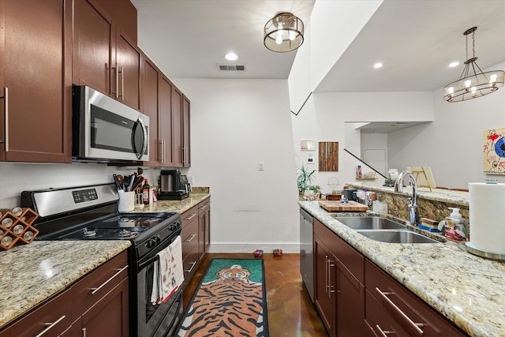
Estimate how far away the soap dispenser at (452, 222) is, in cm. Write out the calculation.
Edge pixels: (453, 207), (453, 240)
Actual size ≈ 17.4 cm
Apparent size = 240 − 207 = 33 px
Focal length ≈ 230 px
Depth = focal length × actual size / apparent size = 230 × 17.4 / 33 = 121.3 cm
